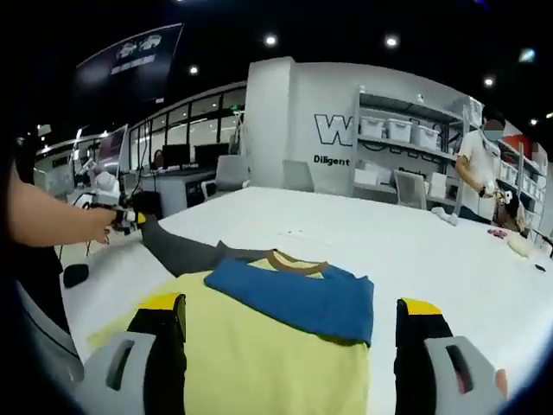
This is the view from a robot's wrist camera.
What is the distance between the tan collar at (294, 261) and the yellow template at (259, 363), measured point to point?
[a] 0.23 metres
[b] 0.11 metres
a
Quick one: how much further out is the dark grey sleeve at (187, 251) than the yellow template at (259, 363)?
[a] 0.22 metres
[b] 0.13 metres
a
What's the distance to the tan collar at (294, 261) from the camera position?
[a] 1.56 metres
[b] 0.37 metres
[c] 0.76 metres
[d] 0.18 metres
b
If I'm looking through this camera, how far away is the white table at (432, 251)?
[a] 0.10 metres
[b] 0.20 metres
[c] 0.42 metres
c
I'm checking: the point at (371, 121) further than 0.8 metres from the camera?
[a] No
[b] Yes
b
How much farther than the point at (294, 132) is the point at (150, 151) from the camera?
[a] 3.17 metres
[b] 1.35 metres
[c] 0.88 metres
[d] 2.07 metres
b
